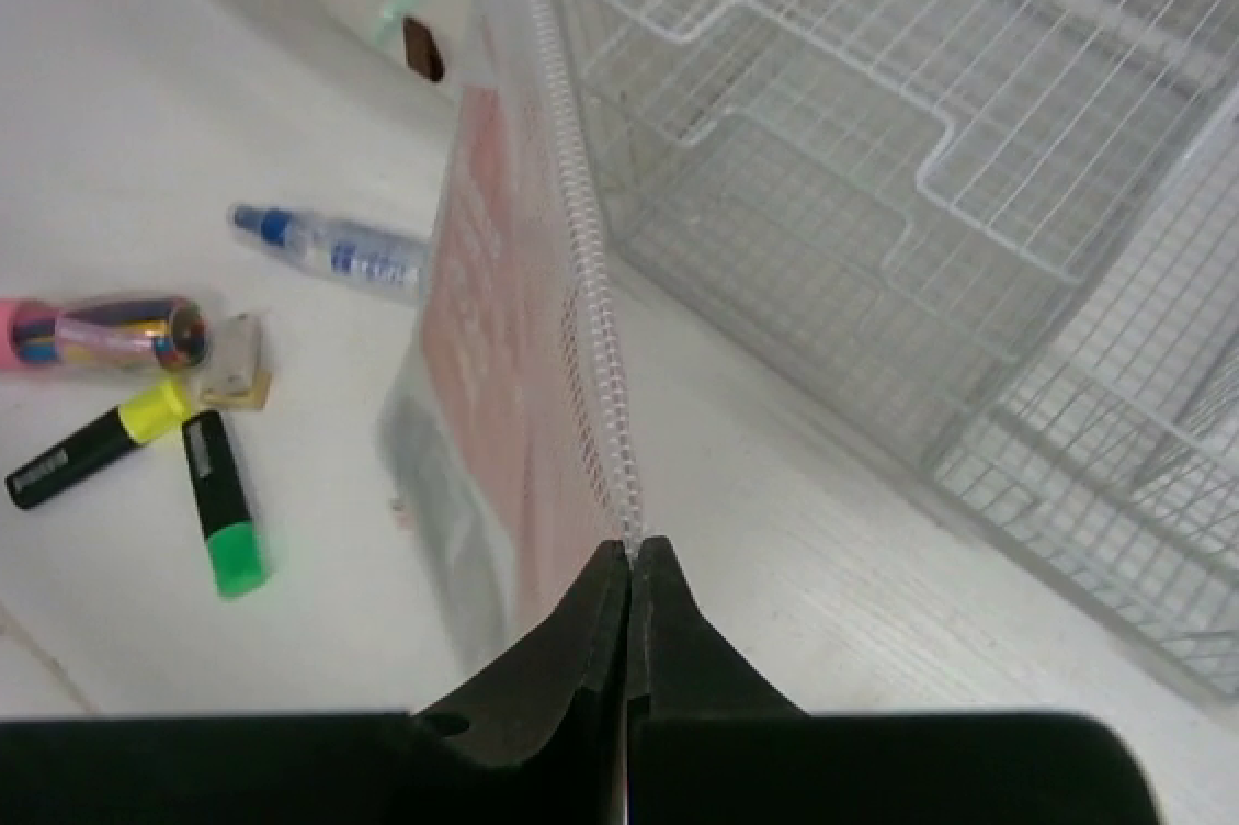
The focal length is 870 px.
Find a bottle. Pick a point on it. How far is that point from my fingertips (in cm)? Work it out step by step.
Where the fingertips would meet: at (638, 557), depth ≈ 14.9 cm
Bottle: at (365, 257), depth ≈ 50.9 cm
Forward = object depth - fingertip depth = 50.9 - 14.9 = 36.0 cm
Right of the fingertips ≈ -17.4 cm
Down from the fingertips ≈ -13.0 cm
Distance = sqrt(forward^2 + right^2 + down^2) = sqrt(36.0^2 + (-17.4)^2 + (-13.0)^2) = 42.0 cm
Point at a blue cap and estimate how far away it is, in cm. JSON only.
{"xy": [266, 224], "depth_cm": 50.0}
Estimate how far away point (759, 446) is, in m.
0.463
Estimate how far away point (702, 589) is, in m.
0.441
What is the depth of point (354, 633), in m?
0.445
